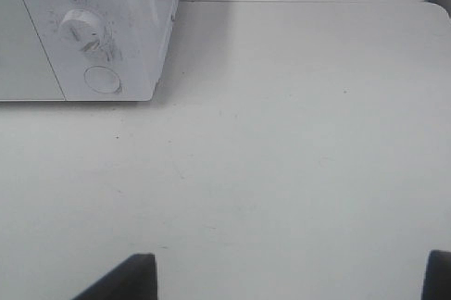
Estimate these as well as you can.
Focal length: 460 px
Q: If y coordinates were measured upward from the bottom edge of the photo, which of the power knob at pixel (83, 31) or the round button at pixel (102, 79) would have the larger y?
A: the power knob
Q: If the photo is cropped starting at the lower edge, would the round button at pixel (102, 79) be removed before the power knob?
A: yes
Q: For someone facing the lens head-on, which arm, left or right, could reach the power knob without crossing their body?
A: right
